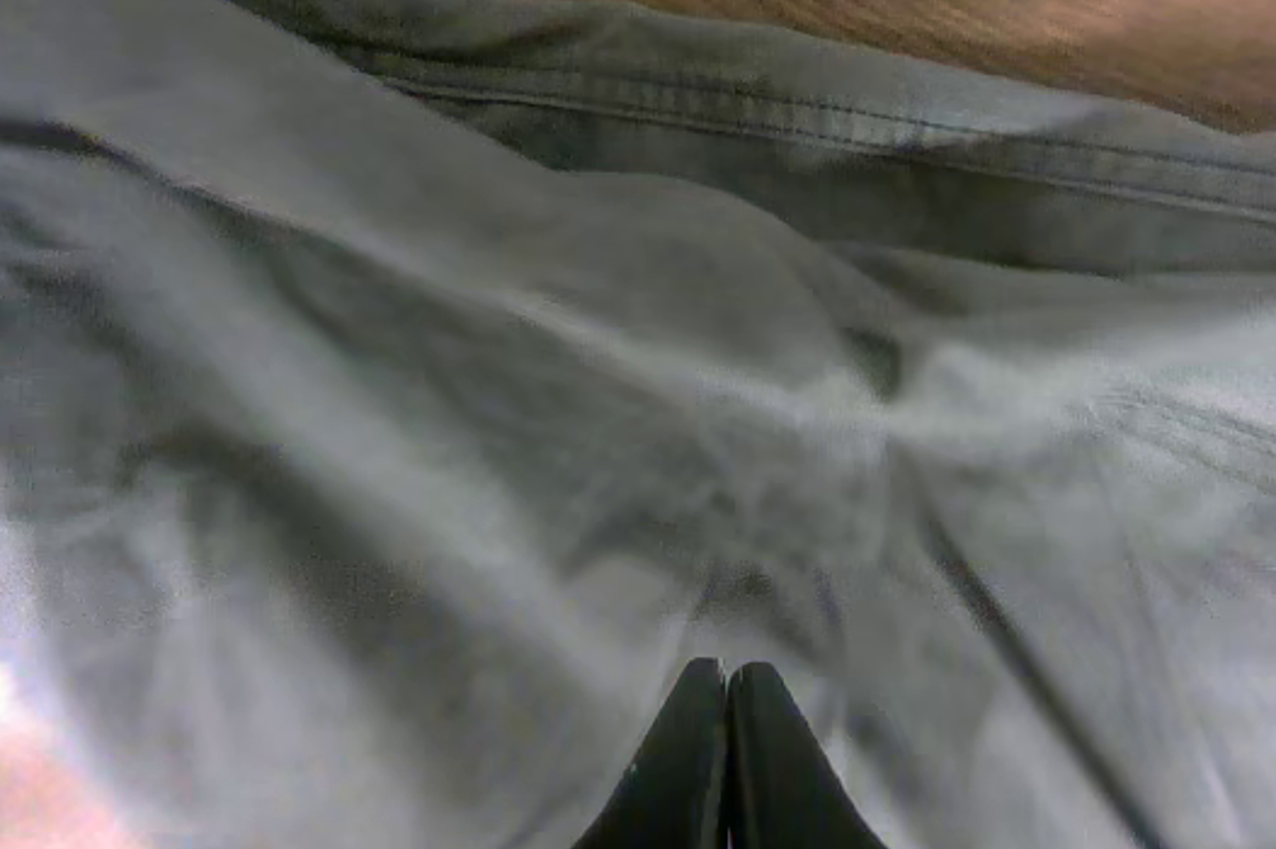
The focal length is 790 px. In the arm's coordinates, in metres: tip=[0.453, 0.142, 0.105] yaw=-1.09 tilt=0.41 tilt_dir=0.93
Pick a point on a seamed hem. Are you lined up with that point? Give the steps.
Seamed hem: at (932, 146)
Spot straight below the gripper: (808, 523)
Offset right in the image ≈ 0.029 m
Offset up in the image ≈ 0.092 m
Image right, in the arm's axes = (cos(yaw), sin(yaw)) = (cos(-1.09), sin(-1.09)) = (0.462, -0.887)
Image up, in the arm's axes = (-sin(yaw), cos(yaw)) = (0.887, 0.462)
Move = offset right * image right + offset up * image up = 0.029 * (0.462, -0.887) + 0.092 * (0.887, 0.462) = (0.095, 0.017) m
Target = tip + move = (0.453, 0.142) + (0.095, 0.017) = (0.548, 0.159) m
Distance to move = sqrt(0.095^2 + 0.017^2) = 0.097 m
Lined up (within 0.02 m)? 0.097 >= 0.02, so no
